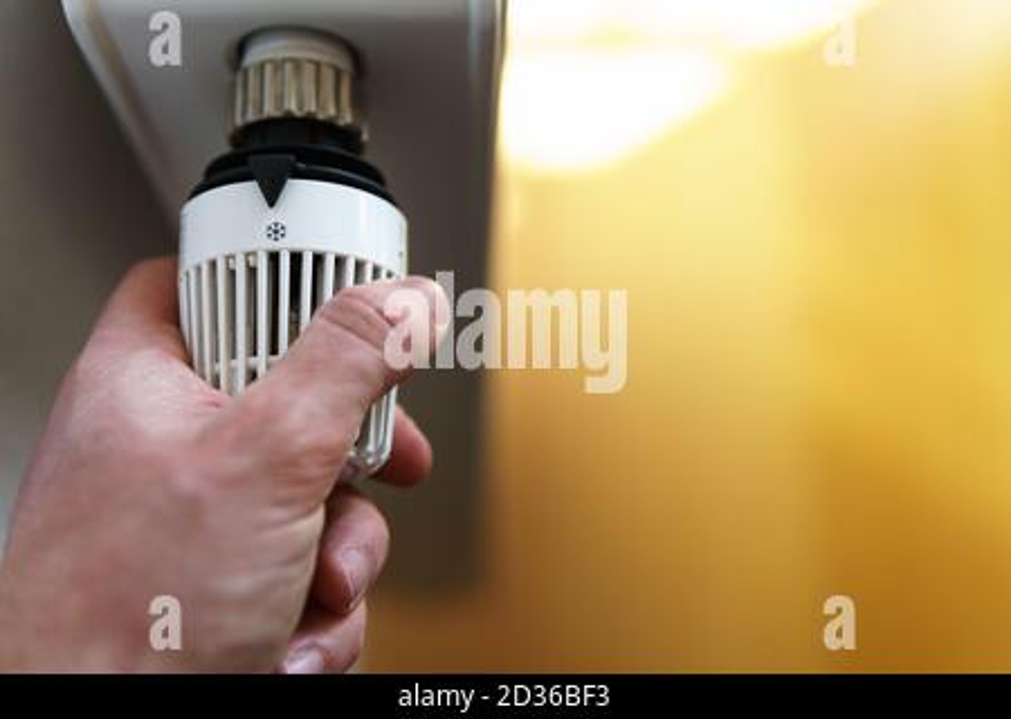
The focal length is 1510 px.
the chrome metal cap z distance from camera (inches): 15
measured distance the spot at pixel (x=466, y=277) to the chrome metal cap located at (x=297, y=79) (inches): 5
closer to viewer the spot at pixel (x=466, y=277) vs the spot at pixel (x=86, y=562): spot at pixel (x=86, y=562)
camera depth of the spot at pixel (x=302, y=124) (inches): 15
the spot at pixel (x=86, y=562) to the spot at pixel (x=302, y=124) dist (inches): 5
